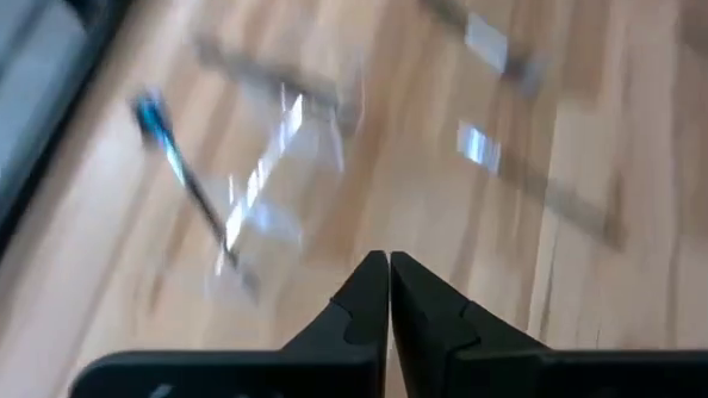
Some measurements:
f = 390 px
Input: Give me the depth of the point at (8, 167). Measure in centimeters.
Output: 32.0
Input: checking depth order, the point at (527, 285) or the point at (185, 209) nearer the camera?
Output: point at (527, 285)
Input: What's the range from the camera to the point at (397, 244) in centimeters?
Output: 28.7
